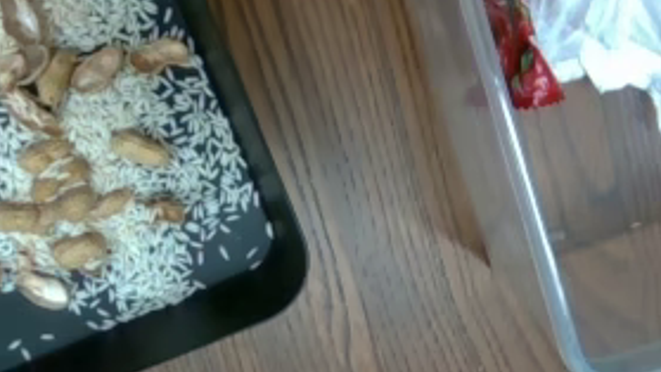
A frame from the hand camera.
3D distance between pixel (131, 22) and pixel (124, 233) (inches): 3.5
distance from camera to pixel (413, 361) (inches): 14.3
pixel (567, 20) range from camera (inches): 12.1
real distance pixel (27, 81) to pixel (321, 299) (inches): 6.2
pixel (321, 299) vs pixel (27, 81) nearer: pixel (27, 81)
